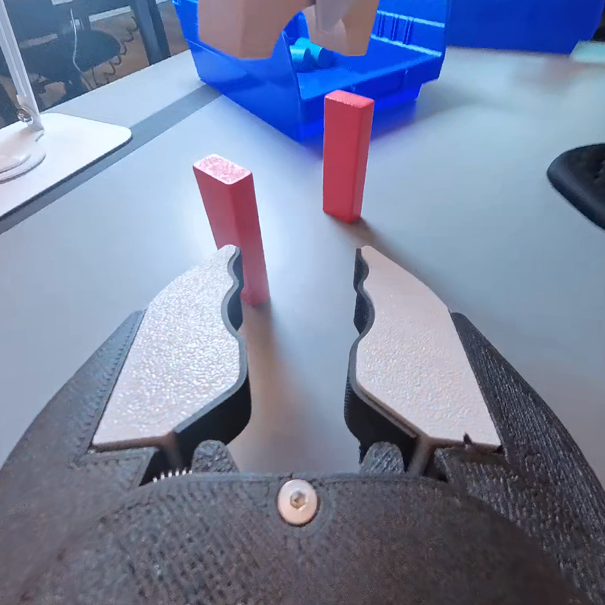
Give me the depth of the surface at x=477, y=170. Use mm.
304mm
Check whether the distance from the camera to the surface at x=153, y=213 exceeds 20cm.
yes
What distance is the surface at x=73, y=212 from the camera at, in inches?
11.1in
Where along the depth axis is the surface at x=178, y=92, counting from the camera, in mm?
446mm
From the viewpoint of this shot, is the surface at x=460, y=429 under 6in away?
yes
